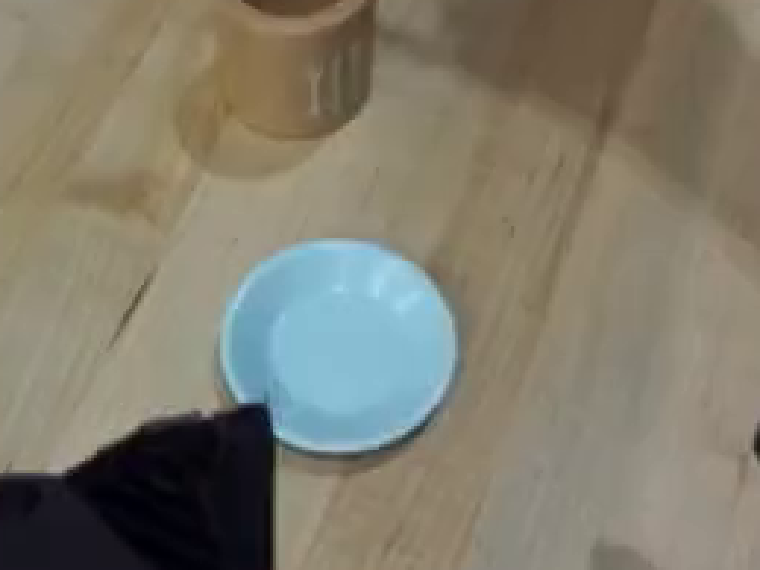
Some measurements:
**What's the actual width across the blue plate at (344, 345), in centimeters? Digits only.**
7.9

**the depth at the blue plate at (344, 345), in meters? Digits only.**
0.363

